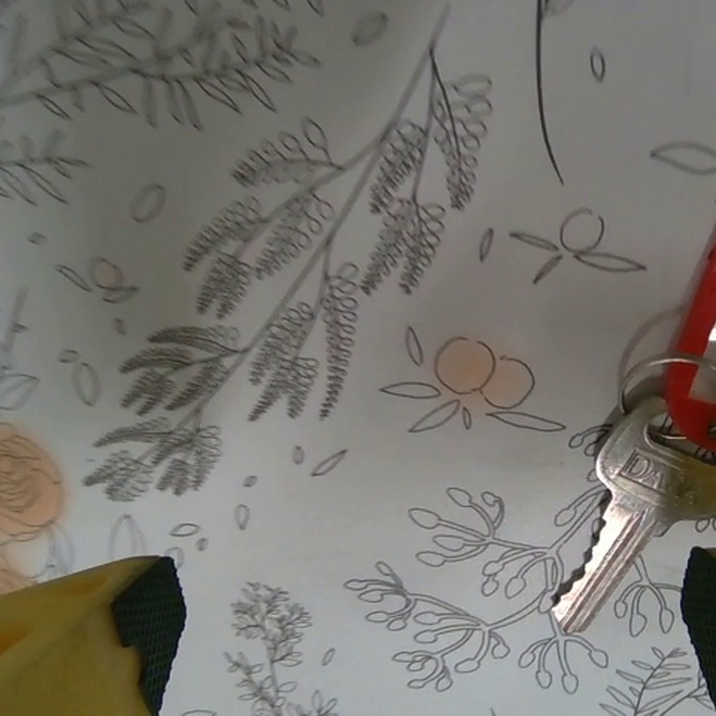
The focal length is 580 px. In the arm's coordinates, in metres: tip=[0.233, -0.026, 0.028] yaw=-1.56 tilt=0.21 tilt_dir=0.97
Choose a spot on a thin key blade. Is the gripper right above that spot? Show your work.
Thin key blade: at (627, 528)
Going straight down, the gripper lands at: (448, 511)
Offset right in the image: about 0.033 m
Offset up in the image: about 0.000 m
Image right, in the arm's axes = (cos(yaw), sin(yaw)) = (cos(-1.56), sin(-1.56)) = (0.011, -1.000)
Image up, in the arm's axes = (-sin(yaw), cos(yaw)) = (1.000, 0.011)
Move = offset right * image right + offset up * image up = 0.033 * (0.011, -1.000) + 0.000 * (1.000, 0.011) = (0.000, -0.033) m
Goal = tip + move = (0.233, -0.026) + (0.000, -0.033) = (0.233, -0.059) m
Length of the move = sqrt(0.000^2 + (-0.033)^2) = 0.033 m
Lined up (within 0.02 m)? 0.033 >= 0.02, so no
